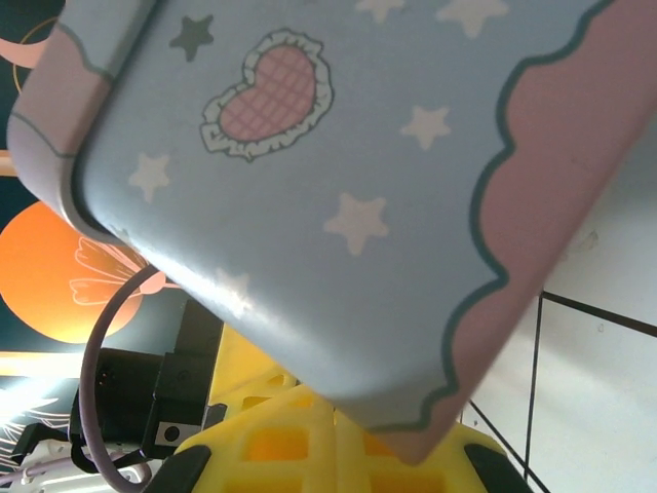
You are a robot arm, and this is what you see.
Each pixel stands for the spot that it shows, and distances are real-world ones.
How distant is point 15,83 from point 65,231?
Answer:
25.5 cm
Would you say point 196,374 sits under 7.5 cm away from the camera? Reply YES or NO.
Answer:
NO
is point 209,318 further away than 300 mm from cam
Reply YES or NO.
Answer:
NO
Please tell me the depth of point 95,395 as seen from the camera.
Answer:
22.2 cm
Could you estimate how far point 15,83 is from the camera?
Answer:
67.0 cm
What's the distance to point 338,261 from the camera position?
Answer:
5.4 cm
